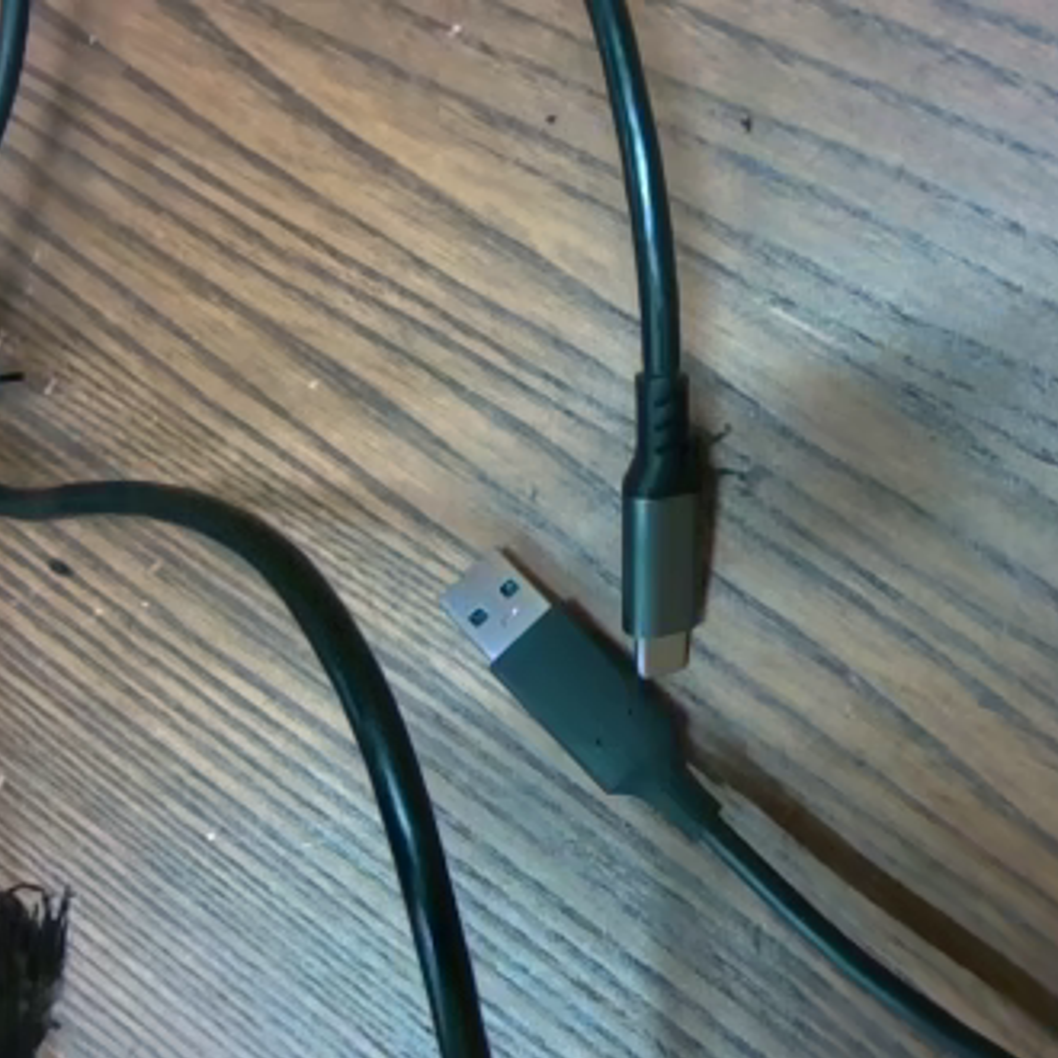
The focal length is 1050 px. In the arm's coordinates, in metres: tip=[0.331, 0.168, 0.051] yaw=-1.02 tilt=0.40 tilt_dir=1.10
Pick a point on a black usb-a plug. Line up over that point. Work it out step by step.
Black usb-a plug: at (562, 668)
Going straight down, the gripper lands at: (666, 790)
Error right in the image ~ -0.015 m
Error up in the image ~ 0.016 m
Image right, in the arm's axes = (cos(yaw), sin(yaw)) = (cos(-1.02), sin(-1.02)) = (0.523, -0.852)
Image up, in the arm's axes = (-sin(yaw), cos(yaw)) = (0.852, 0.523)
Move = error right * image right + error up * image up = -0.015 * (0.523, -0.852) + 0.016 * (0.852, 0.523) = (0.006, 0.021) m
Target = tip + move = (0.331, 0.168) + (0.006, 0.021) = (0.337, 0.189) m
Distance to move = sqrt(0.006**2 + 0.021**2) = 0.022 m
Lined up to begin with (within 0.02 m)? 0.022 >= 0.02, so no
